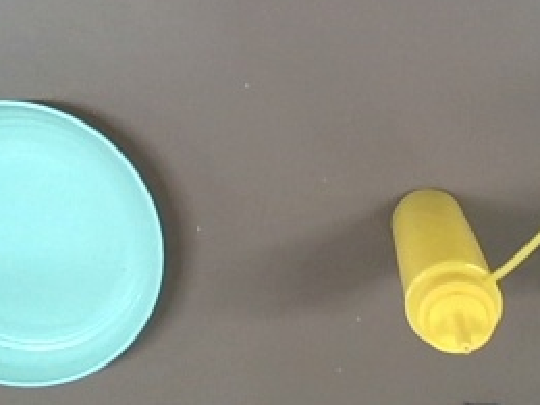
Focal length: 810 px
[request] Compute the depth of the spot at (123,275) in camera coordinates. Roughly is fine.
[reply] 55cm.
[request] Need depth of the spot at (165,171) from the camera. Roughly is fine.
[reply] 54cm.
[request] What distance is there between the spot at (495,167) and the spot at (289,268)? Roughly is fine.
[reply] 15cm.
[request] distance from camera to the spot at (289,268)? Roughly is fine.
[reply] 55cm.
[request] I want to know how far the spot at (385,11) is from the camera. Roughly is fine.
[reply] 50cm.
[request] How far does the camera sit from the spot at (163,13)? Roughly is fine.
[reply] 51cm.
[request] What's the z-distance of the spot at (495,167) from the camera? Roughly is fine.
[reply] 52cm.
